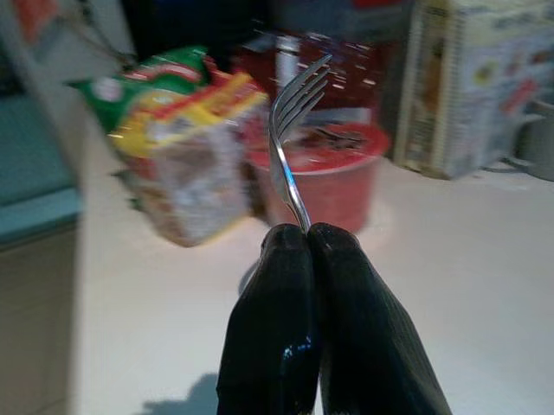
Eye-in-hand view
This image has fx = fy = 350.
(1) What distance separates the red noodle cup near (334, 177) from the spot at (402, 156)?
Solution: 19.1 cm
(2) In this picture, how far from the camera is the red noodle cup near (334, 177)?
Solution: 29.0 cm
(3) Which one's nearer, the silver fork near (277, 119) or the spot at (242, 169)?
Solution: The silver fork near (277, 119)
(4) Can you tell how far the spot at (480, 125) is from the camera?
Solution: 37.6 cm
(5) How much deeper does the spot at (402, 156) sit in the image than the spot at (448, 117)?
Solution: 7.5 cm
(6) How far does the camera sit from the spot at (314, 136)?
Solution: 35.3 cm
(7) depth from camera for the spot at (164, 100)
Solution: 35.3 cm
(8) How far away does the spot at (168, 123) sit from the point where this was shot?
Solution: 31.9 cm
